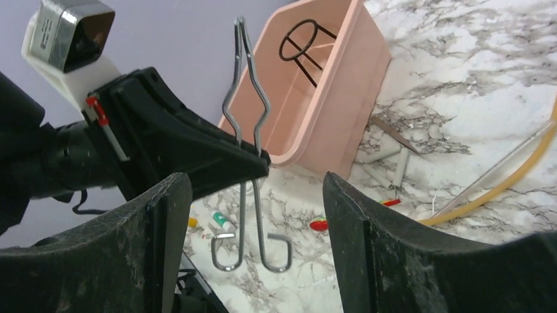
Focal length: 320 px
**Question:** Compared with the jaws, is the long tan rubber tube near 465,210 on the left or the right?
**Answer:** Right.

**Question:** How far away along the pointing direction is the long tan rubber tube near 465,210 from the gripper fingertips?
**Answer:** 83 mm.

